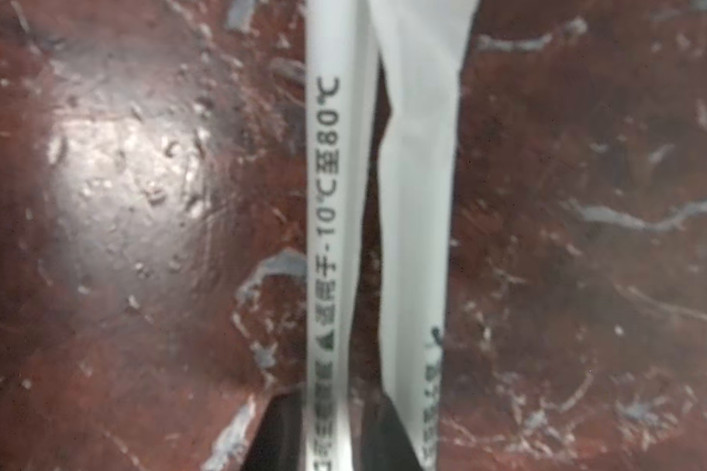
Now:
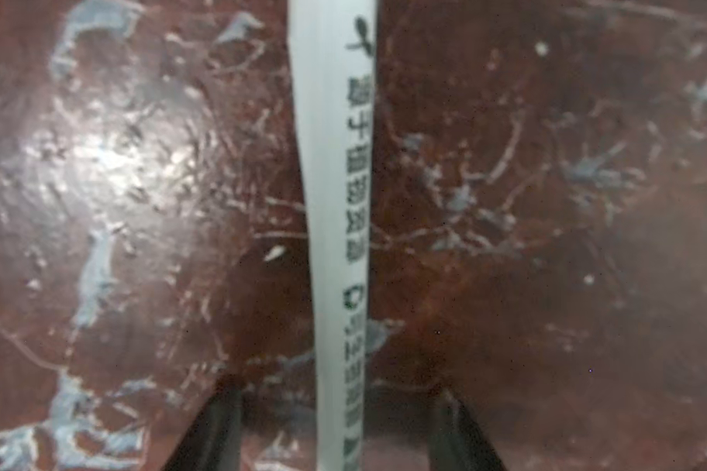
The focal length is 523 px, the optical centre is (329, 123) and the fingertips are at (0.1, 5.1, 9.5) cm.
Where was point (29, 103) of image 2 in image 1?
[213, 315]
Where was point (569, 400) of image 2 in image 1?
out of view
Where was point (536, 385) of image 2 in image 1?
out of view
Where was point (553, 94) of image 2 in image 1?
[621, 360]
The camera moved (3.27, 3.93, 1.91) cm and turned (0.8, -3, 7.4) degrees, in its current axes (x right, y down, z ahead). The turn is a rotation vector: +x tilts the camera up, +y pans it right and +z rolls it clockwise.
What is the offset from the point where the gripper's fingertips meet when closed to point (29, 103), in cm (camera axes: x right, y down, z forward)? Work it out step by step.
In image 1: (213, 315)
Lens distortion: small
Corrected for the turn = (213, 315) rotated by (-0.8, 3, -7.4) degrees = (267, 333)
Shift in x = 267 - 29 = 238 px
Pixels from centre = 267 - 329 = -62 px
Depth = (focal length × move right - pixels from centre × move ahead) / shift = (523 × 3.27 - (-62) × 1.91) / 238 = (1710.21 - (-118.42)) / 238 = 1828.63 / 238 = 7.7 cm
Right of the camera = (x - centre x) × depth / focal length = (29 - 329) × 7.7 / 523 = -4.4 cm
Down from the camera = (y - centre y) × depth / focal length = (103 - 123) × 7.7 / 523 = -0.3 cm
From the fingertips = (right, down, depth) - fingertips = (-4.4, -0.3, 7.7) - (0.1, 5.1, 9.5) = (-4.5, -5.4, -1.8) cm
Is that point where the fingertips would close? no
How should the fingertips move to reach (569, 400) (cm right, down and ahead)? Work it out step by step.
In image 1: out of view, so can't triangulate
Depth ≈ 9.4 cm
Right of the camera ≈ 4.3 cm
Down from the camera ≈ 4.7 cm
From the fingertips = (right, down, depth) - fingertips = (4.3, 4.7, 9.4) - (0.1, 5.1, 9.5) = (4.2, -0.4, -0.1) cm
Is that point where the fingertips would close? maybe
